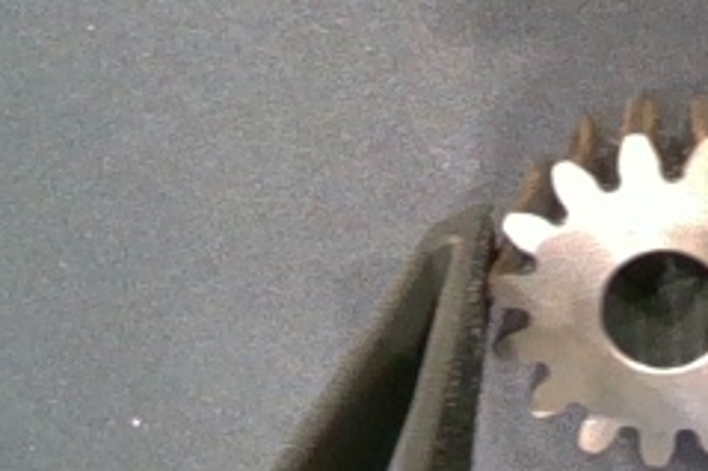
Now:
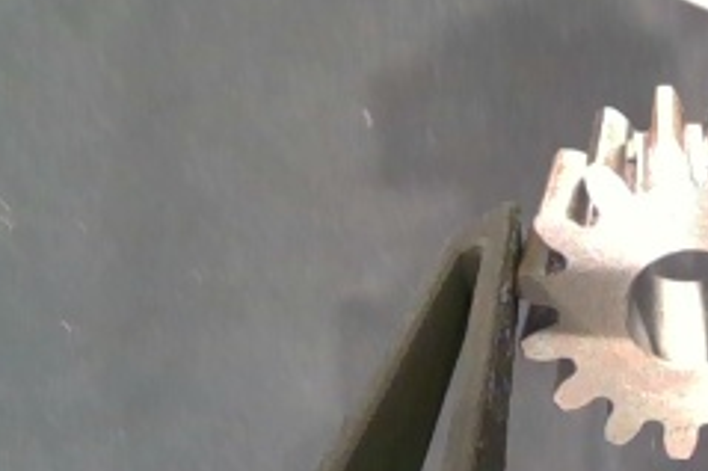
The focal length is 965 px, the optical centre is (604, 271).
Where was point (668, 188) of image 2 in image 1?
moved
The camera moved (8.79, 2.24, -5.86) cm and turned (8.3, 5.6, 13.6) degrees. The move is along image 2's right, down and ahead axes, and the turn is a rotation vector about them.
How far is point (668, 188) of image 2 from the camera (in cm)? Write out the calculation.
Same point in image 1: it moved, so can't triangulate
Depth ≈ 10.8 cm
